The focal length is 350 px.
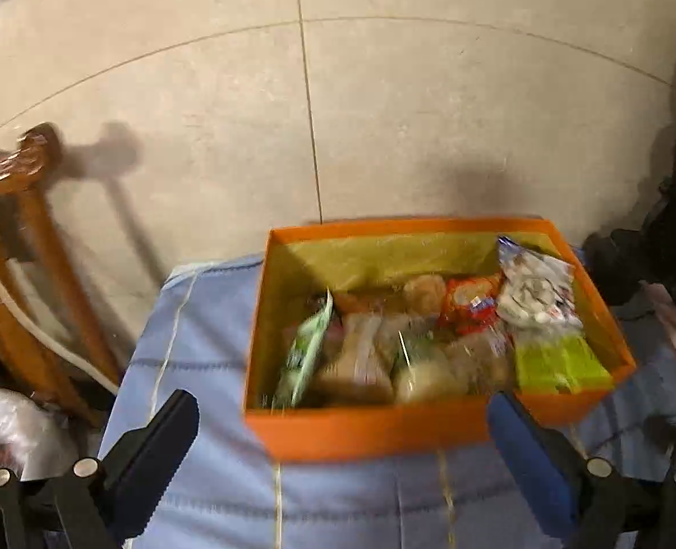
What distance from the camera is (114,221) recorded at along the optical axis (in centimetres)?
48.4

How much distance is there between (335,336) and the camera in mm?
300

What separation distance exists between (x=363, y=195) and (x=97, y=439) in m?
0.685

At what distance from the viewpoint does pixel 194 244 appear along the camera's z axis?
1.691ft

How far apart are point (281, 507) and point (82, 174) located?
1.707ft

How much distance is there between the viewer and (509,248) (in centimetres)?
37.2

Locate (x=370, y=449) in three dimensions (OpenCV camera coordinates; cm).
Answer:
(2.9, 15.6, 28.9)

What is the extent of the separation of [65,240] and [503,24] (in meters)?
0.741

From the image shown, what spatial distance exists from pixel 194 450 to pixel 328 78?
0.422m

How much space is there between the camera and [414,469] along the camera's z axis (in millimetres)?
299

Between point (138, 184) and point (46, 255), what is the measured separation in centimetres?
16.8

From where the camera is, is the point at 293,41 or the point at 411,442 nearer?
the point at 411,442

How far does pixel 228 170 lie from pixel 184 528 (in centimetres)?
41.7

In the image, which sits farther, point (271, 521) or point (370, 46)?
point (370, 46)

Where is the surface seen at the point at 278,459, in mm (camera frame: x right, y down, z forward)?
(-59, 178, 308)

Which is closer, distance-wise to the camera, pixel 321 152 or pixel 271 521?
pixel 271 521

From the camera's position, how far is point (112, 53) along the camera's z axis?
299 millimetres

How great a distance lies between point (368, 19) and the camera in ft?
0.956

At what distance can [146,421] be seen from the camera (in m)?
0.346

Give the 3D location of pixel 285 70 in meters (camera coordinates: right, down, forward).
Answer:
(-0.056, -0.221, 0.335)

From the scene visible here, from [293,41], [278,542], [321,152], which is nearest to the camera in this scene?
[278,542]

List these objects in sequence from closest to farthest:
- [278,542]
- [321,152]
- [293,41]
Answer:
[278,542] → [293,41] → [321,152]

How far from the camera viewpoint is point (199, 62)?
0.325 meters
